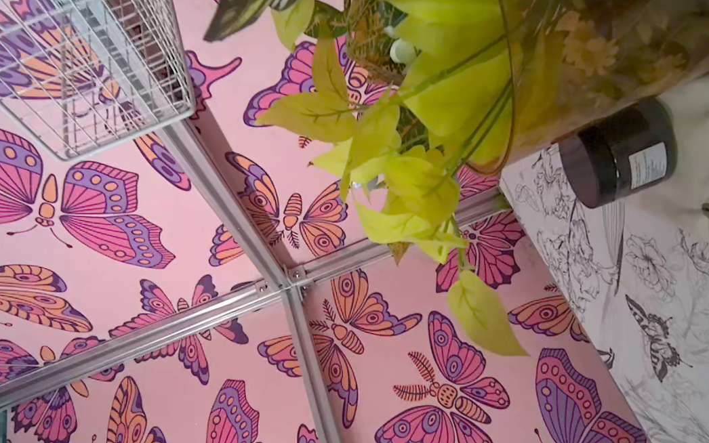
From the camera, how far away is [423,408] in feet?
2.245

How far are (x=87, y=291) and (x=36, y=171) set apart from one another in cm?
23.5

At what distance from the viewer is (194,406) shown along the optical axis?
2.449ft

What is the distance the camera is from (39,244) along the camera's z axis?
1.906 ft

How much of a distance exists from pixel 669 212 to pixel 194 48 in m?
0.448

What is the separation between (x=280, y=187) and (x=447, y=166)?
1.377 ft

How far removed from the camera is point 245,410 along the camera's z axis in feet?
2.391

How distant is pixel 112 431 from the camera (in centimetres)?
75.1

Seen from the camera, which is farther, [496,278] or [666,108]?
[496,278]

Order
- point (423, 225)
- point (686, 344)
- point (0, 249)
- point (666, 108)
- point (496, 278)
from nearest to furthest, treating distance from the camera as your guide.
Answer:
1. point (423, 225)
2. point (666, 108)
3. point (686, 344)
4. point (0, 249)
5. point (496, 278)

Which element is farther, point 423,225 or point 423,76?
point 423,76

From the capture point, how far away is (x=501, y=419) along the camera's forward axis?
2.159 feet

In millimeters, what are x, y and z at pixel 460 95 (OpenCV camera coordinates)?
(56, -61, 245)

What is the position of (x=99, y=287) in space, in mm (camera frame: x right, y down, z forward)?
(-381, 94, 681)

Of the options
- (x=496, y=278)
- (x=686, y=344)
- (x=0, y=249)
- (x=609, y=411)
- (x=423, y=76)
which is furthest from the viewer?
(x=496, y=278)

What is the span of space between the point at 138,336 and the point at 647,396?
30.29 inches

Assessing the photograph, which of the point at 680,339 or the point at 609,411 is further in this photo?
the point at 609,411

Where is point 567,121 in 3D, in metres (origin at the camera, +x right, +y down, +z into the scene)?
(0.121, -0.052, 0.264)

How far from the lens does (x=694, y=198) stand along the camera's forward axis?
344 mm

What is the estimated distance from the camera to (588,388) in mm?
657

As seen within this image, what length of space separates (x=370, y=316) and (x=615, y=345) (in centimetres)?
36.8

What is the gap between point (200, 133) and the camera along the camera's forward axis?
53.2cm

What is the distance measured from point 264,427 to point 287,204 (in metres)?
0.335
